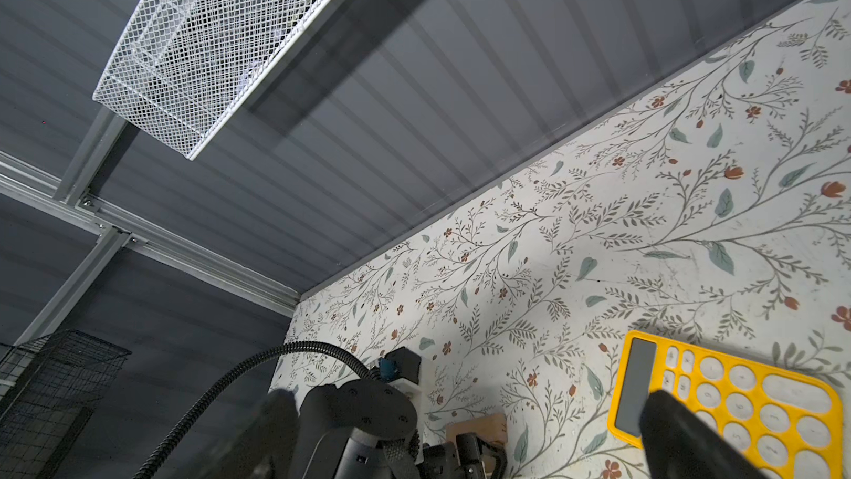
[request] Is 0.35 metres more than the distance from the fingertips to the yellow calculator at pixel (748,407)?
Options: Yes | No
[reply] Yes
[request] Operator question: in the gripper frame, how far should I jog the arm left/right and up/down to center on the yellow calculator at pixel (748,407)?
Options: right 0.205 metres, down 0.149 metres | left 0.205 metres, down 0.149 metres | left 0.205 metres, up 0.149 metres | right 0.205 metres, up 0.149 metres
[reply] right 0.205 metres, down 0.149 metres
